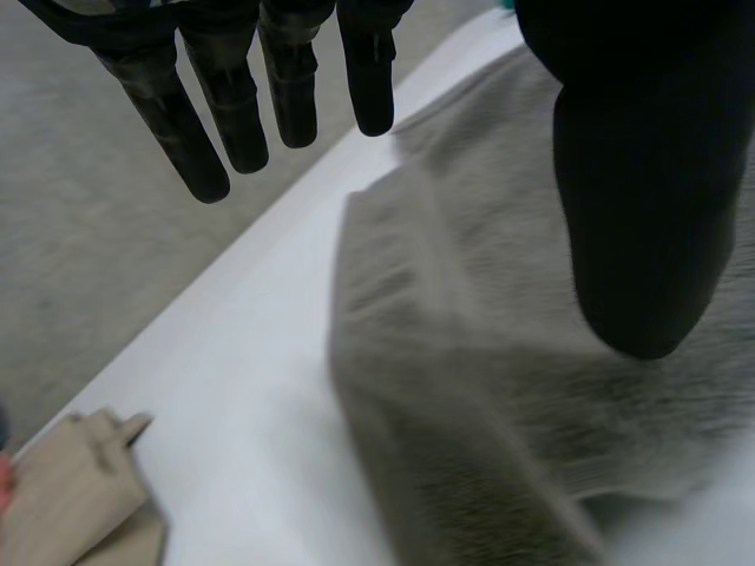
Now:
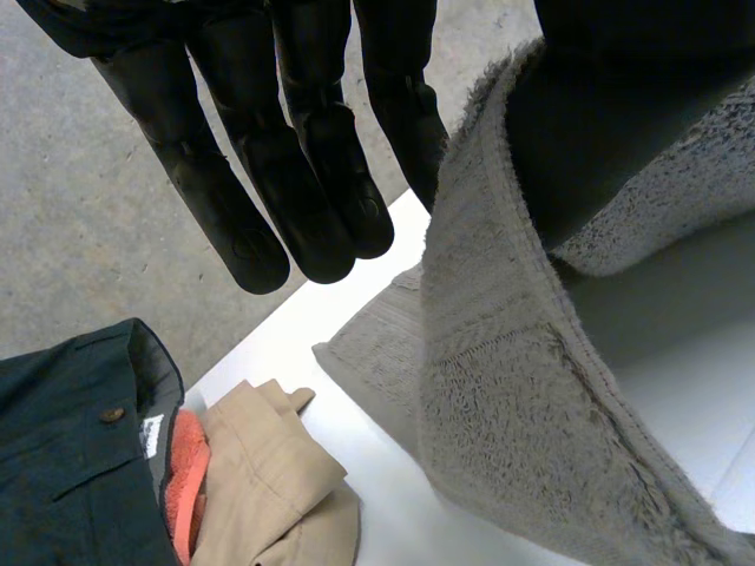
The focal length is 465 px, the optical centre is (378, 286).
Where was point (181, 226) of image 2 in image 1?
[12, 253]
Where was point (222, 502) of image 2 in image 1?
out of view
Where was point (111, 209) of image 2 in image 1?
out of view
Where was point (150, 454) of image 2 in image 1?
out of view
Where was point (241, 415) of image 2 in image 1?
[53, 452]
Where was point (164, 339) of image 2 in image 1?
[2, 379]
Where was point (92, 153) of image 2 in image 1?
out of view
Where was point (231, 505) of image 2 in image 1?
out of view
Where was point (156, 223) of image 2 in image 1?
out of view
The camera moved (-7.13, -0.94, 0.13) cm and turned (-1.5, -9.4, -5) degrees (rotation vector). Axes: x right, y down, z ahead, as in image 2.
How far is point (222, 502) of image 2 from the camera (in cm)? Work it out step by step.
In image 1: out of view, so can't triangulate
Depth by eye: about 27.2 cm
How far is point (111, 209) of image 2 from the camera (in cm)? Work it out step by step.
In image 1: out of view, so can't triangulate
Depth by eye: about 53.1 cm
